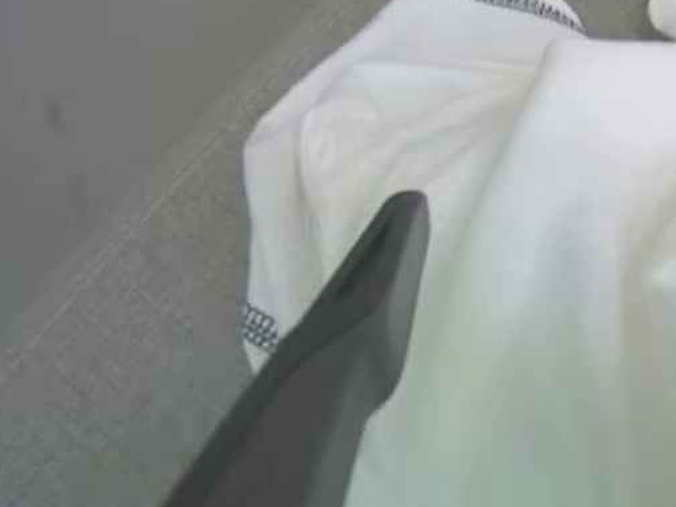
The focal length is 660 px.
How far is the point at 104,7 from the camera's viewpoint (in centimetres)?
65.5

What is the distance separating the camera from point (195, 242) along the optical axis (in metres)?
0.221

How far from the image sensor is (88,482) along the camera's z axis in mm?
207

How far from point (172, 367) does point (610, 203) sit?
0.446 feet

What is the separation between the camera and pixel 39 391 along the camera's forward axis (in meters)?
0.220

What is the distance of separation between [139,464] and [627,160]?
0.154 m

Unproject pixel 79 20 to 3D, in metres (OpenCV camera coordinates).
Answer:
(-0.233, -0.216, 0.655)

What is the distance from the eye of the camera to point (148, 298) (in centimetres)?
21.9

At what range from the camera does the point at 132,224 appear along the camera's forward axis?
0.724 ft

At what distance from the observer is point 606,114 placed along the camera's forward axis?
13.5 cm

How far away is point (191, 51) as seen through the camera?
627 mm

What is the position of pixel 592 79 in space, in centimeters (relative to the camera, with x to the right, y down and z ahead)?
(5.6, -3.9, 13.6)

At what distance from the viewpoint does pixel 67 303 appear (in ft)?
0.732

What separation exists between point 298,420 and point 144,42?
628mm

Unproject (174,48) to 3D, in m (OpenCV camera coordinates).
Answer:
(-0.146, -0.187, 0.632)
